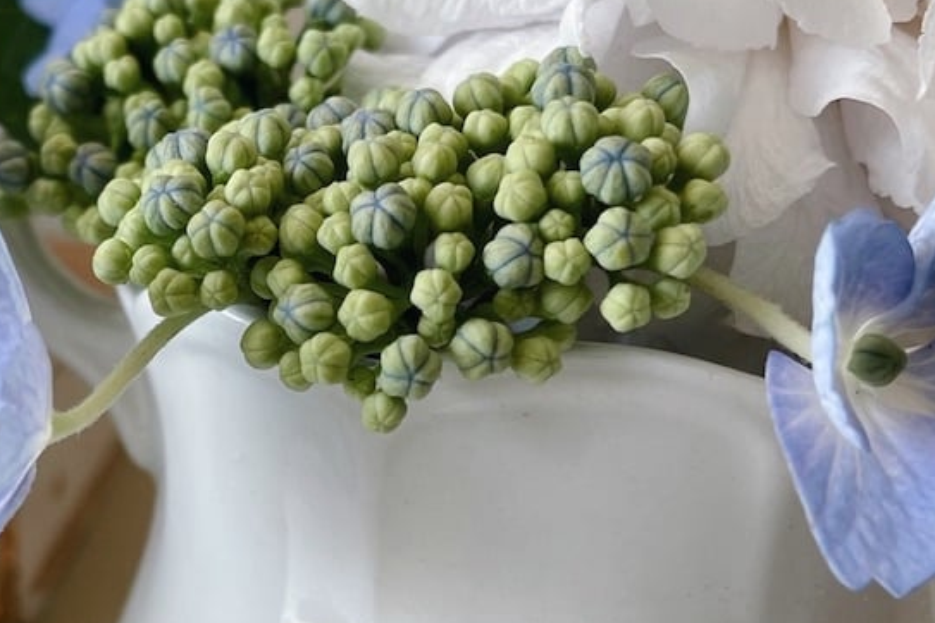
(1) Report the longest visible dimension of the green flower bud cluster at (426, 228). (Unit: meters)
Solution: 0.060 meters
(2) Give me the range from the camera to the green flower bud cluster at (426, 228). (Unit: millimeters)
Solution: 267 millimeters
